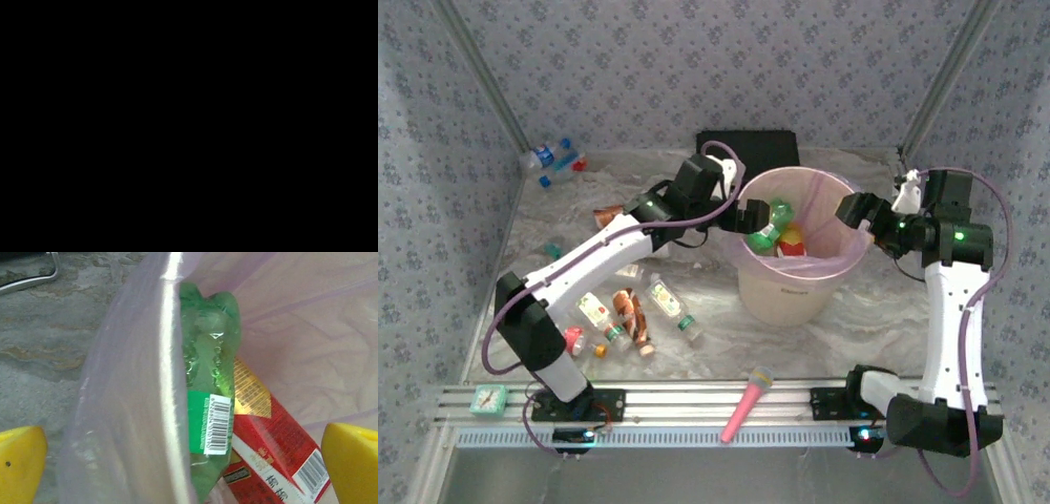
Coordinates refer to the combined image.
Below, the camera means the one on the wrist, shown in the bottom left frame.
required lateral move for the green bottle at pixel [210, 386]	Right
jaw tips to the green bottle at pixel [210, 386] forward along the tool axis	2.5 in
